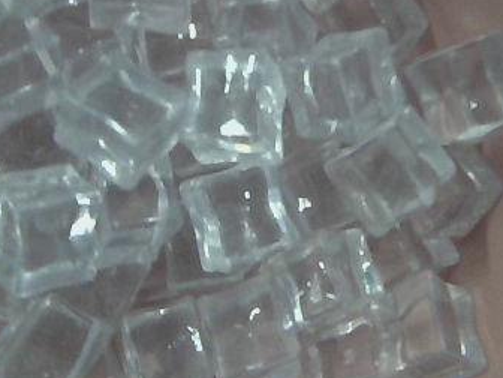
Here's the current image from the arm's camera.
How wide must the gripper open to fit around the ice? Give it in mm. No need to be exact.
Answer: 25
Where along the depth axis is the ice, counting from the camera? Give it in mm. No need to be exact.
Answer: 184
